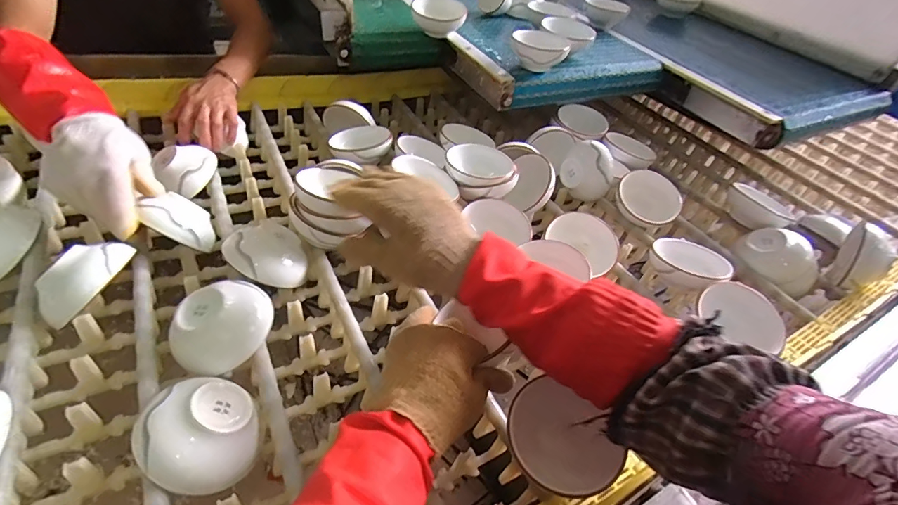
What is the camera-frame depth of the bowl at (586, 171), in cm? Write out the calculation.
Opposite edges: (586, 140), (586, 201)
Physical size across the line of sight ~ 11.2 cm
Size in pixels = 201 - 140 = 61 px
Focal length ~ 410 px
Distance from the camera = focal length * physical size / size in pixels = 410 * 11.2 / 61 = 75.3 cm
